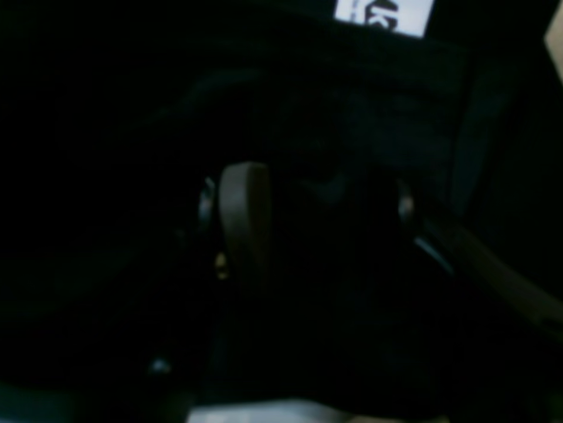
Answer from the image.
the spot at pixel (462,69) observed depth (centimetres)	10.9
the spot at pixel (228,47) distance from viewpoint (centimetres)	11.7
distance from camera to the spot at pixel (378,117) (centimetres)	11.5
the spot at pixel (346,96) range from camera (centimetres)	11.5
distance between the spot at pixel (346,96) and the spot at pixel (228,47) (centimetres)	4.5
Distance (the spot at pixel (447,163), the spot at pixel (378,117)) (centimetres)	3.0
